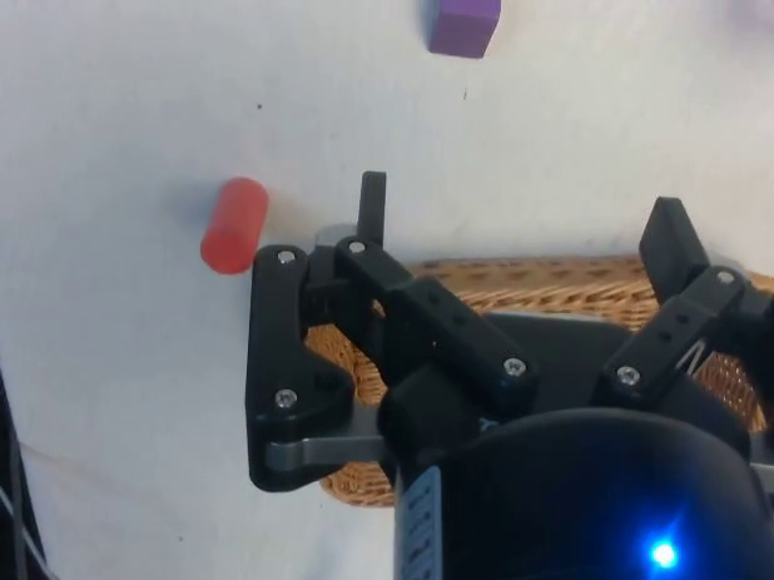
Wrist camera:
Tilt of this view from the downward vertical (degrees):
36 degrees
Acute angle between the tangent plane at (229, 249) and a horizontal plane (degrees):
4 degrees
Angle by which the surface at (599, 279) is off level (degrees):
71 degrees
